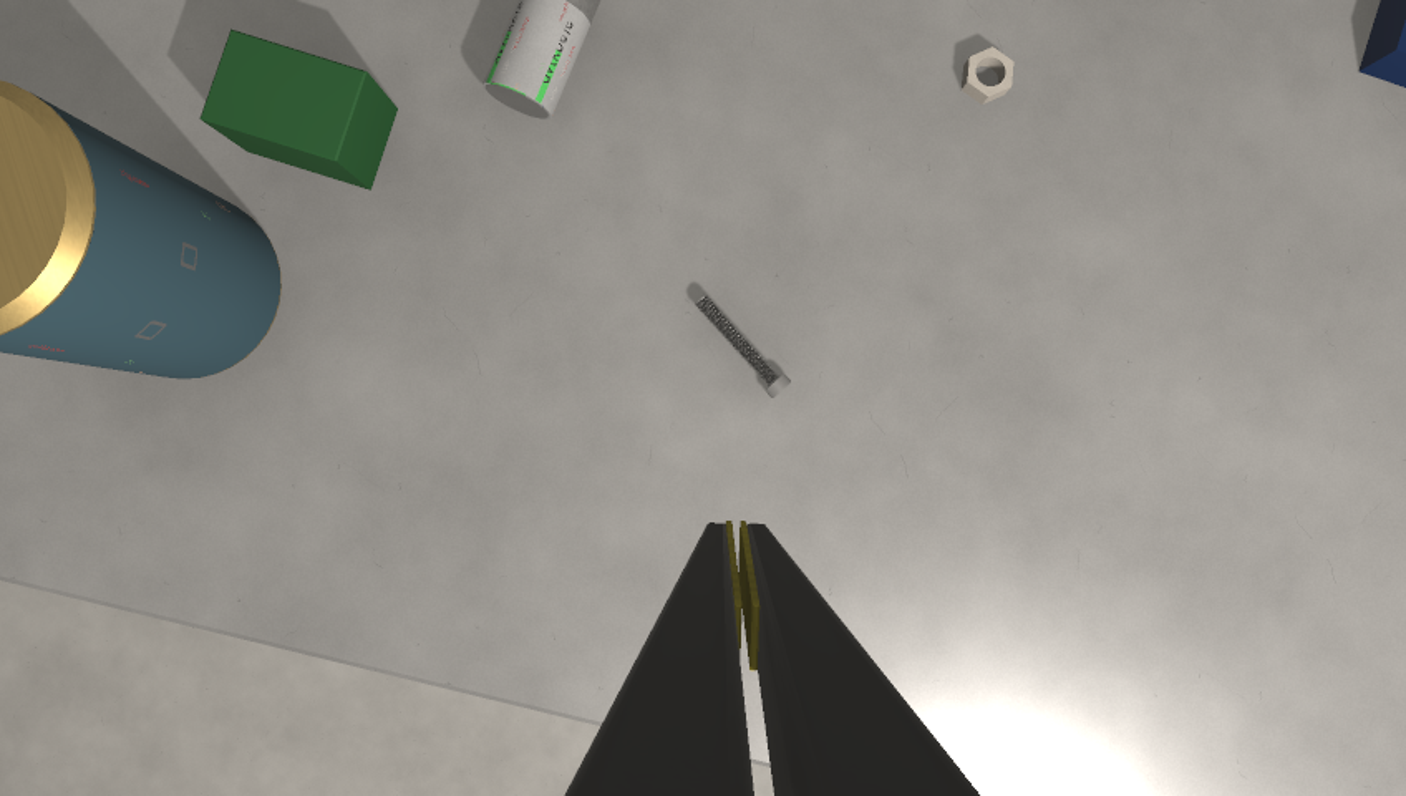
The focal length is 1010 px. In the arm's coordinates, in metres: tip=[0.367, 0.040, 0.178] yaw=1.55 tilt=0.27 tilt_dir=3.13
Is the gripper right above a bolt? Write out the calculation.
Bolt: at (743, 347)
Going straight down, the gripper lands at: (706, 491)
Error right in the image ≈ 0.012 m
Error up in the image ≈ 0.052 m
Image right, in the arm's axes = (cos(yaw), sin(yaw)) = (cos(1.55), sin(1.55)) = (0.021, 1.000)
Image up, in the arm's axes = (-sin(yaw), cos(yaw)) = (-1.000, 0.021)
Move = error right * image right + error up * image up = 0.012 * (0.021, 1.000) + 0.052 * (-1.000, 0.021) = (-0.052, 0.013) m
Target = tip + move = (0.367, 0.040) + (-0.052, 0.013) = (0.315, 0.053) m
Distance to move = sqrt((-0.052)^2 + 0.013^2) = 0.054 m
Lined up (within 0.02 m)? 0.054 >= 0.02, so no
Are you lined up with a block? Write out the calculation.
Block: at (300, 110)
Going straight down, the gripper lands at: (706, 491)
Error right in the image ≈ -0.135 m
Error up in the image ≈ 0.123 m
Image right, in the arm's axes = (cos(yaw), sin(yaw)) = (cos(1.55), sin(1.55)) = (0.021, 1.000)
Image up, in the arm's axes = (-sin(yaw), cos(yaw)) = (-1.000, 0.021)
Move = error right * image right + error up * image up = -0.135 * (0.021, 1.000) + 0.123 * (-1.000, 0.021) = (-0.126, -0.132) m
Target = tip + move = (0.367, 0.040) + (-0.126, -0.132) = (0.241, -0.092) m
Distance to move = sqrt((-0.126)^2 + (-0.132)^2) = 0.182 m
Lined up (within 0.02 m)? 0.182 >= 0.02, so no
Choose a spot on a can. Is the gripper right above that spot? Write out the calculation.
Can: at (121, 254)
Going straight down, the gripper lands at: (706, 491)
Error right in the image ≈ -0.153 m
Error up in the image ≈ 0.062 m
Image right, in the arm's axes = (cos(yaw), sin(yaw)) = (cos(1.55), sin(1.55)) = (0.021, 1.000)
Image up, in the arm's axes = (-sin(yaw), cos(yaw)) = (-1.000, 0.021)
Move = error right * image right + error up * image up = -0.153 * (0.021, 1.000) + 0.062 * (-1.000, 0.021) = (-0.065, -0.152) m
Target = tip + move = (0.367, 0.040) + (-0.065, -0.152) = (0.302, -0.112) m
Distance to move = sqrt((-0.065)^2 + (-0.152)^2) = 0.165 m
Lined up (within 0.02 m)? 0.165 >= 0.02, so no
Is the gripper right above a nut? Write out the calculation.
Nut: at (997, 65)
Going straight down, the gripper lands at: (706, 491)
Error right in the image ≈ 0.103 m
Error up in the image ≈ 0.156 m
Image right, in the arm's axes = (cos(yaw), sin(yaw)) = (cos(1.55), sin(1.55)) = (0.021, 1.000)
Image up, in the arm's axes = (-sin(yaw), cos(yaw)) = (-1.000, 0.021)
Move = error right * image right + error up * image up = 0.103 * (0.021, 1.000) + 0.156 * (-1.000, 0.021) = (-0.154, 0.106) m
Target = tip + move = (0.367, 0.040) + (-0.154, 0.106) = (0.213, 0.146) m
Distance to move = sqrt((-0.154)^2 + 0.106^2) = 0.187 m
Lined up (within 0.02 m)? 0.187 >= 0.02, so no
